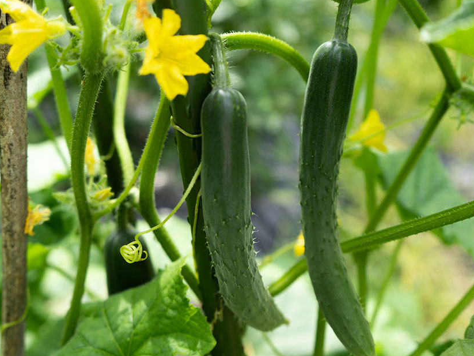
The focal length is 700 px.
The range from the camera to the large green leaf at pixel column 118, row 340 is 19.0in.
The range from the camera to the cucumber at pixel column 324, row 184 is 16.7in.
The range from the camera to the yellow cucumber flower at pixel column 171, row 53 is 14.6in.
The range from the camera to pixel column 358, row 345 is 17.2in.
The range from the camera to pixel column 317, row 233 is 17.0in.
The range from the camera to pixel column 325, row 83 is 16.1in.
